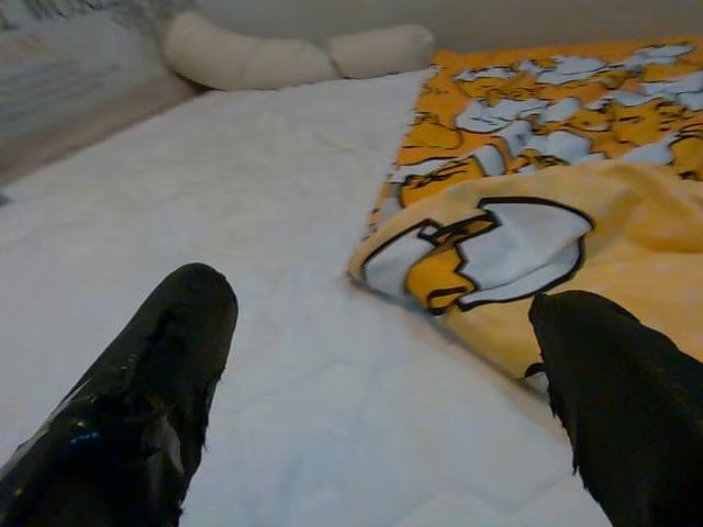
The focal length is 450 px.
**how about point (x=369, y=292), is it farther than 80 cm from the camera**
no

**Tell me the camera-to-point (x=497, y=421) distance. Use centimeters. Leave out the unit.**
26.7

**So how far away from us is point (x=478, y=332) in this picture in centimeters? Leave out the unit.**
29.1

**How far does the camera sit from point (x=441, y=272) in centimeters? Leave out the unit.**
32.0

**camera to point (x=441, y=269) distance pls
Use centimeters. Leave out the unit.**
32.2

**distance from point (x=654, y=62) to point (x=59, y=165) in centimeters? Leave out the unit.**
115.7

